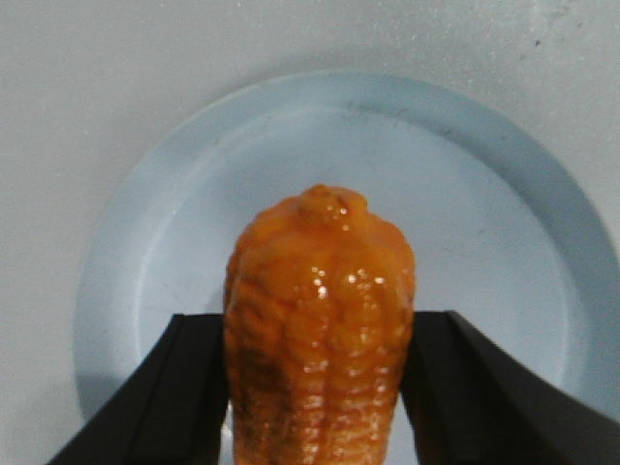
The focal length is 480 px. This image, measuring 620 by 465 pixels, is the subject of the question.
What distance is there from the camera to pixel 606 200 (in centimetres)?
16.7

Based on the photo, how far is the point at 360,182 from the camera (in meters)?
0.168

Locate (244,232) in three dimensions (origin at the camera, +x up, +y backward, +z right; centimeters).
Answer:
(-0.3, -10.4, -1.4)

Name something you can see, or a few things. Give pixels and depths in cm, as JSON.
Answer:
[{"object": "corn", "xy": [320, 292], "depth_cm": 9.0}, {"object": "plate", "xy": [195, 194], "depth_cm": 16.9}]

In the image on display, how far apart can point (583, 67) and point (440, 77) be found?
4.8 cm

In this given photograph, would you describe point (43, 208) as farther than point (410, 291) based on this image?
Yes

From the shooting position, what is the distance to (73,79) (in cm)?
17.3

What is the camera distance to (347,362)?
0.094 meters

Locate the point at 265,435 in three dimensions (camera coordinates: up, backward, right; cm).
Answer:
(-4.6, -10.3, -0.9)

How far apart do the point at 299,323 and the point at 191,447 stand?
28mm

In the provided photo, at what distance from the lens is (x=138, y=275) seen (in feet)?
0.566

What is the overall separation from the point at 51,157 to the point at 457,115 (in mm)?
145

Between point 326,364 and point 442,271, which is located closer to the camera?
point 326,364

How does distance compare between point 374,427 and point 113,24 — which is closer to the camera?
point 374,427

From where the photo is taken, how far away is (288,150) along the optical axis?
0.167 m

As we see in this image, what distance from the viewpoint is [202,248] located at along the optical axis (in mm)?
173

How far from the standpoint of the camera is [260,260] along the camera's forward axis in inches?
3.72

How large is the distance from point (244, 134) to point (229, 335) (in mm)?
83
